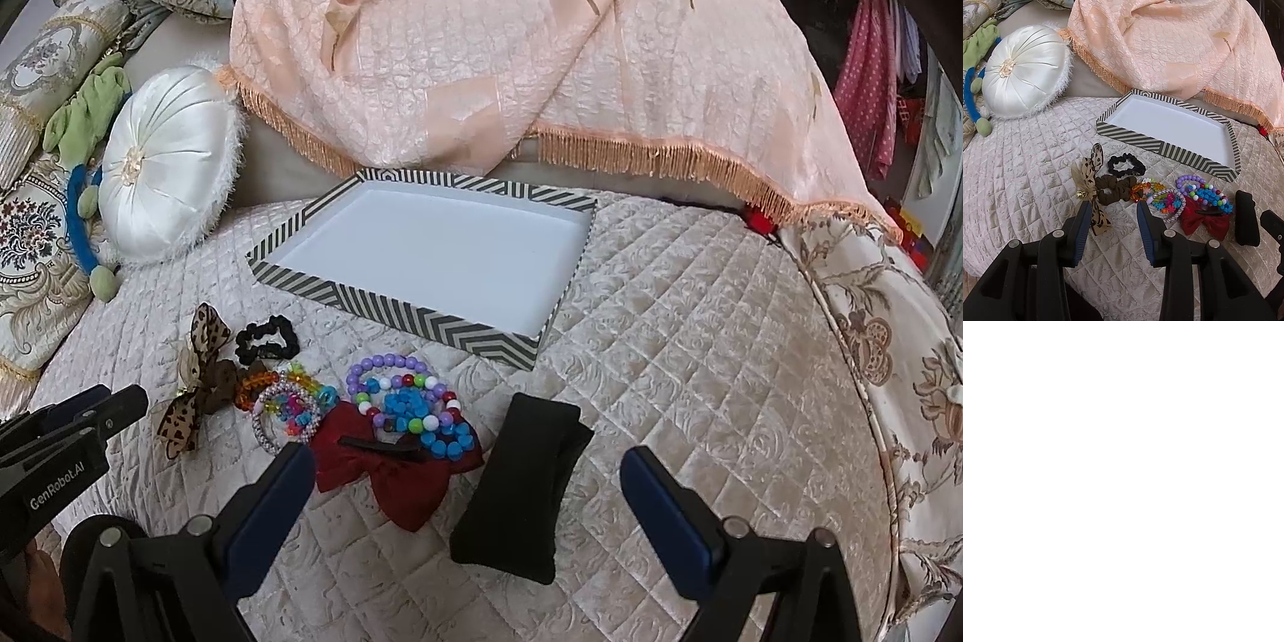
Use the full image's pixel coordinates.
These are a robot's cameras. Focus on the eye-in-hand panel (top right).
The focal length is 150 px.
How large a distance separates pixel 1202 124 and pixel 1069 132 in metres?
0.37

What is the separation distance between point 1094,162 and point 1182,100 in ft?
1.30

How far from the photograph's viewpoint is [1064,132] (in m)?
0.36

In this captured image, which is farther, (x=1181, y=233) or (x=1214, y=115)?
(x=1214, y=115)

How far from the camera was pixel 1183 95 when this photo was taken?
44.5 cm

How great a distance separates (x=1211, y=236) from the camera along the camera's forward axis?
189mm

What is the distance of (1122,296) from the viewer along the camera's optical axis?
0.458 feet

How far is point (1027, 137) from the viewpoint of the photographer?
0.34 m

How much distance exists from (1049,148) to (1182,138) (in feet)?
1.03

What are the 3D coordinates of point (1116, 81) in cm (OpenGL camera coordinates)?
(-2.1, 27.2, -47.8)

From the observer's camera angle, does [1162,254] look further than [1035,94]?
No

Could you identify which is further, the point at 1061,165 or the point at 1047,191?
the point at 1061,165

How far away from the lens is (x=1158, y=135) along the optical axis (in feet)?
1.16

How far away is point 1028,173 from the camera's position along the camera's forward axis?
261 mm

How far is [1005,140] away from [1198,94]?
0.62 meters

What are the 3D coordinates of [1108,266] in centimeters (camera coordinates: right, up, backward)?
(-1.8, -14.0, -16.5)

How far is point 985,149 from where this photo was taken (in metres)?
0.31

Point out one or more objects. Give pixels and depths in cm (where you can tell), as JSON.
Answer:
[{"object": "red bow", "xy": [1205, 223], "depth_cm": 19.7}, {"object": "peach fringed cloth", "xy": [1176, 49], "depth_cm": 37.6}, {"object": "brown scrunchie", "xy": [1115, 191], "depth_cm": 22.4}, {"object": "leopard-print bow", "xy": [1096, 158], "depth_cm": 23.5}, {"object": "black scrunchie", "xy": [1126, 165]}, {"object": "striped shallow tray", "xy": [1164, 147], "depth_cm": 28.9}]
